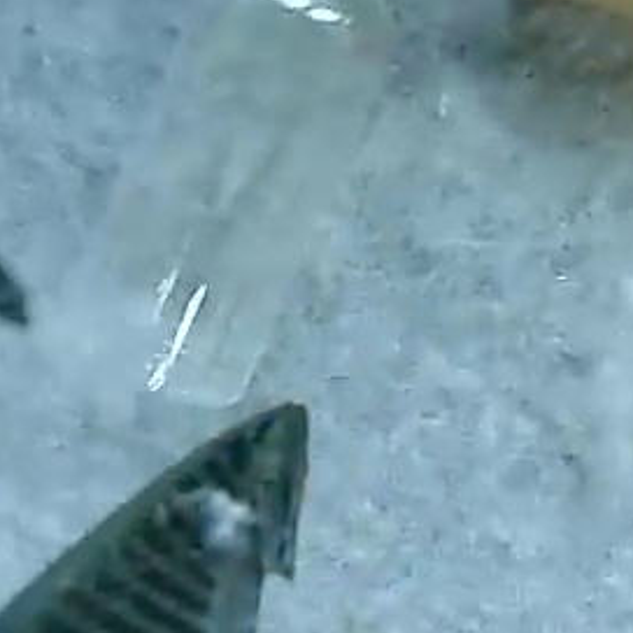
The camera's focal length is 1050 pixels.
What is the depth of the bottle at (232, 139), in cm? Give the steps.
Real size: about 4.8 cm
Edge pixels: (154, 104), (340, 189)
Size in the image = sqrt((340 - 154)^2 + (189 - 104)^2) = 205 px
Distance from the camera = focal length * real size / size in the image = 1050 * 4.8 / 205 = 24.6 cm
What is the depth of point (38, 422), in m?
0.25
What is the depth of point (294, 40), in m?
0.24
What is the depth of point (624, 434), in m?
0.22
